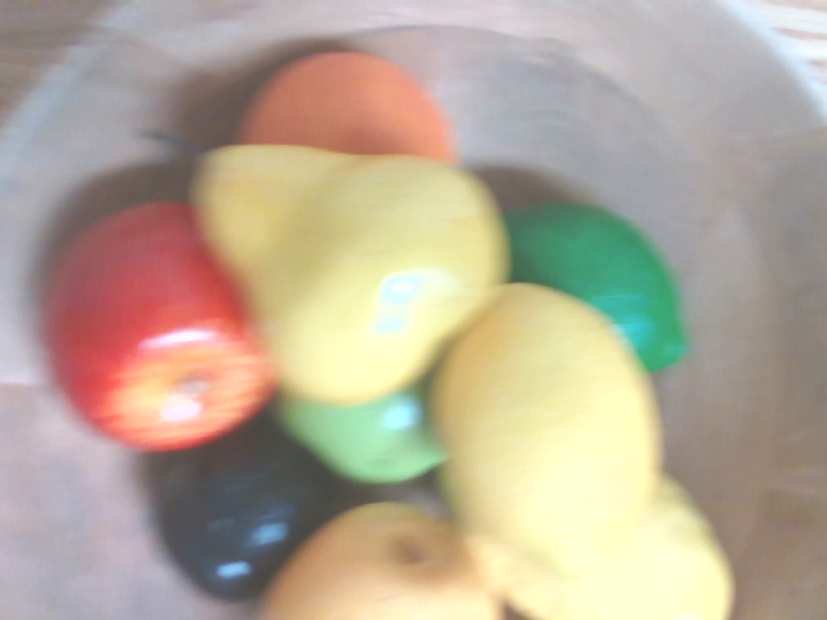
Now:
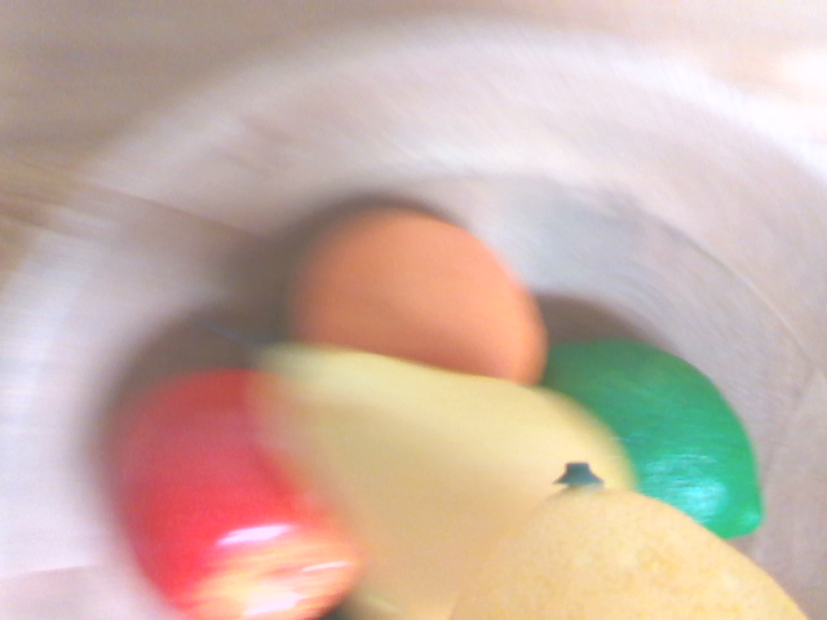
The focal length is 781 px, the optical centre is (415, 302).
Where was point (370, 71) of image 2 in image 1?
out of view
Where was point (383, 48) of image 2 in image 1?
out of view
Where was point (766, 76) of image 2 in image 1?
out of view
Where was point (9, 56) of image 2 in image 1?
out of view
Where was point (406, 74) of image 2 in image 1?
out of view
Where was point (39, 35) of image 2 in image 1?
out of view
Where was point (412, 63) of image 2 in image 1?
out of view
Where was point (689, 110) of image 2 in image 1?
out of view
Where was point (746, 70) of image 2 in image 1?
out of view
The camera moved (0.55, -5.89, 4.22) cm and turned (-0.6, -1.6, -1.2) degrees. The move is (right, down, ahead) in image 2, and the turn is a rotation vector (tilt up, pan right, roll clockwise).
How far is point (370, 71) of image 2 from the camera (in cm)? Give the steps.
Same point in image 1: out of view, so can't triangulate
Estimated depth: about 21.3 cm
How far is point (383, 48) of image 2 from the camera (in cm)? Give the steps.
Same point in image 1: out of view, so can't triangulate
Estimated depth: about 21.1 cm
